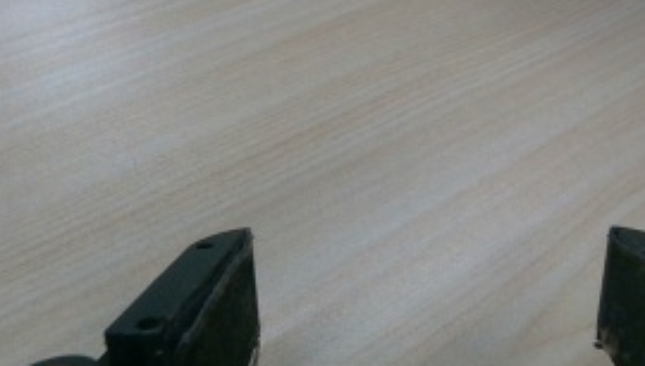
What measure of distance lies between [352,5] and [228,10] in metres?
0.043

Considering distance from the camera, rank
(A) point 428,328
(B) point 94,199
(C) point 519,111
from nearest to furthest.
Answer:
(A) point 428,328 < (B) point 94,199 < (C) point 519,111

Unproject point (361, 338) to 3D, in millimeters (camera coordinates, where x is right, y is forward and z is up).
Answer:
(10, 121, -37)

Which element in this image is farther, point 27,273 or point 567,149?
point 567,149

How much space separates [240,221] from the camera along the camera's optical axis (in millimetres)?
140

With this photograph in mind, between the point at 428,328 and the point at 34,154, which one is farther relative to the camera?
the point at 34,154

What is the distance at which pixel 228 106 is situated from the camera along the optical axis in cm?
16.4

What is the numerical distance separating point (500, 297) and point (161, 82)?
0.390ft

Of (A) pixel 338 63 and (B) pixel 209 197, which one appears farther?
(A) pixel 338 63

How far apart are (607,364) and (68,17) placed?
0.193 metres

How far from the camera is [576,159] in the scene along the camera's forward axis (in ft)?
0.502

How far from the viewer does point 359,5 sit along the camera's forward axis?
192mm

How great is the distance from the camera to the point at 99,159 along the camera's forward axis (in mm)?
152

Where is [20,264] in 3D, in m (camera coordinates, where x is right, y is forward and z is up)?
(-0.072, 0.133, -0.020)

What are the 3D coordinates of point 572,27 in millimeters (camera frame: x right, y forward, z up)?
(94, 189, 59)

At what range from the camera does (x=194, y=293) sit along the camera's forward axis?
0.075m

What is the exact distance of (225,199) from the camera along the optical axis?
0.472 ft

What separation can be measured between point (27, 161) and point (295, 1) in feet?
0.330

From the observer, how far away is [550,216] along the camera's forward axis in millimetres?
141

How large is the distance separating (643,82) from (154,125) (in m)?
0.163

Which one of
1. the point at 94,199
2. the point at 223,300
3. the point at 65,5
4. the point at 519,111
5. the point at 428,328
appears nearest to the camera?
the point at 223,300

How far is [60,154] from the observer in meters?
0.152

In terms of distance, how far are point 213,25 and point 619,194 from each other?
0.142m
